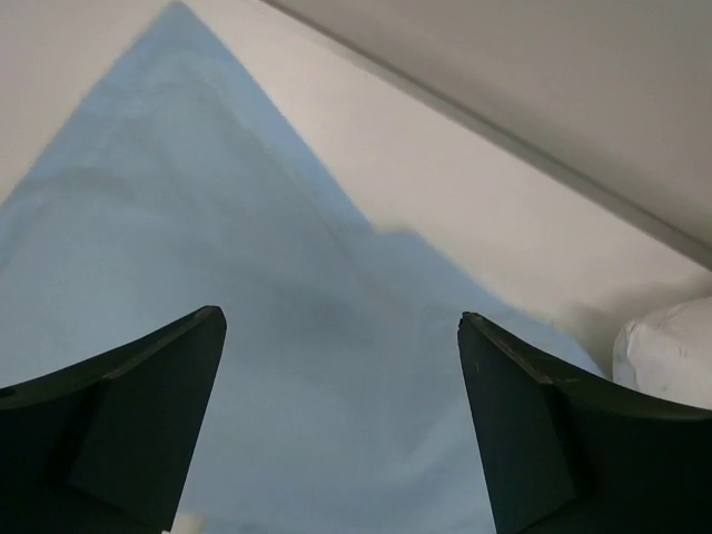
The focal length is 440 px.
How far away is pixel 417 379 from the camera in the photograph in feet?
1.372

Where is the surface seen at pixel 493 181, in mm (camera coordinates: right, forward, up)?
(140, 444, 91)

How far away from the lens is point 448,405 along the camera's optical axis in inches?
16.82

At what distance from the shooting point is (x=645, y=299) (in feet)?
1.680

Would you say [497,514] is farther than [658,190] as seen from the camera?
No

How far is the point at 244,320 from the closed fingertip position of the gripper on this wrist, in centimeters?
23.7

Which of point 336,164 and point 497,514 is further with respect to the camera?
point 336,164

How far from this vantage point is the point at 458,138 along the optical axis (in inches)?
16.92

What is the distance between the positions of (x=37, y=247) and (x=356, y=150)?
0.266m

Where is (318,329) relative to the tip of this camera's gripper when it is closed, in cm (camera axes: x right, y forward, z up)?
(-2.7, 24.0, -3.5)

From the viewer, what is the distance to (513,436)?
0.324ft

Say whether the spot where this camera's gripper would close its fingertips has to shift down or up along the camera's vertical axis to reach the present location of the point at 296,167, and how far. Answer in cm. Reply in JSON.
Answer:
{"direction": "up", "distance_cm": 10.6}

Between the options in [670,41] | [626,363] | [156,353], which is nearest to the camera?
[156,353]

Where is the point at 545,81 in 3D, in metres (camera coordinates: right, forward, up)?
(0.160, 0.365, 0.160)

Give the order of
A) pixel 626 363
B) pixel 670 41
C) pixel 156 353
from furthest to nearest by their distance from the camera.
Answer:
1. pixel 626 363
2. pixel 670 41
3. pixel 156 353

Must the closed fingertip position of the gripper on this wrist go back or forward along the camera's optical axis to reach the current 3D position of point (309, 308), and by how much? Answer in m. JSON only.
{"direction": "forward", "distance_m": 0.236}

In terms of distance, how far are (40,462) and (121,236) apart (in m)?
0.311

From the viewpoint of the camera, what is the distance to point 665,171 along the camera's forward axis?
435 mm

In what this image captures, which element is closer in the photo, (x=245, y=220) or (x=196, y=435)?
(x=196, y=435)

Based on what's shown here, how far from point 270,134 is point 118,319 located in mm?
194

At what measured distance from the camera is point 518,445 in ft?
0.314

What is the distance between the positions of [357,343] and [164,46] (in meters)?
0.296

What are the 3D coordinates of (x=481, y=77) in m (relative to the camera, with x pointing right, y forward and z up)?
(0.113, 0.391, 0.175)

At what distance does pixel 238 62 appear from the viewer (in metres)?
0.363

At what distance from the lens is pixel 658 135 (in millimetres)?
380

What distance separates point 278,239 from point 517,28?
245 millimetres

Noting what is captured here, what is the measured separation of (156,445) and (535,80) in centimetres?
38.9
